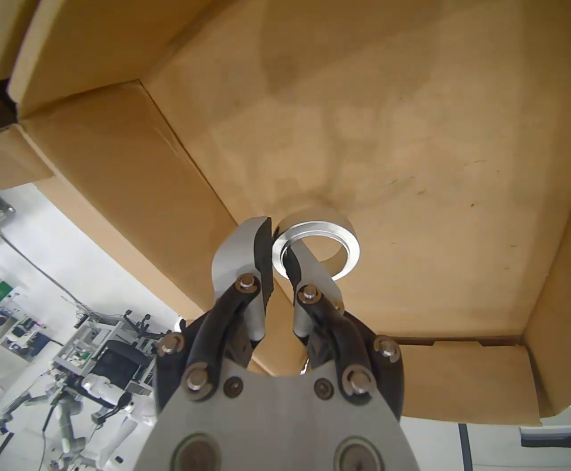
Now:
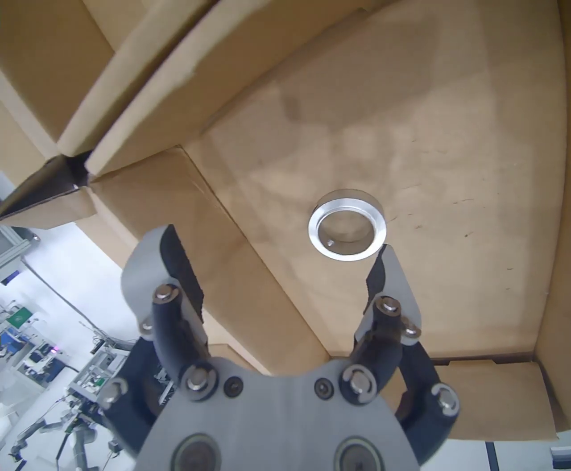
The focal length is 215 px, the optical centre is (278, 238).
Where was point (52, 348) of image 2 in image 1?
[35, 322]
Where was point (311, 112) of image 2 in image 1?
[301, 36]
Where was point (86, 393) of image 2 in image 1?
[71, 367]
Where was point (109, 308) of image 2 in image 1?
[92, 283]
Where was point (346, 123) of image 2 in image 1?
[345, 52]
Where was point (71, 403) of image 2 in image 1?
[56, 376]
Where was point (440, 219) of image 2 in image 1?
[446, 185]
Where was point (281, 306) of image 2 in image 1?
hidden
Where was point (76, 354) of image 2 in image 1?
[60, 328]
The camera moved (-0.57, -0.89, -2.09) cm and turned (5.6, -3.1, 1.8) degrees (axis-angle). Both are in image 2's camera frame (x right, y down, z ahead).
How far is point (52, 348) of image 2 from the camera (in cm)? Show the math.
In image 1: (35, 322)
Lens distortion: too large to triangulate
Estimated depth ~ 467.4 cm
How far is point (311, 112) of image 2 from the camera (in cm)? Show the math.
In image 1: (301, 36)
Lens distortion: too large to triangulate
Estimated depth ~ 11.4 cm
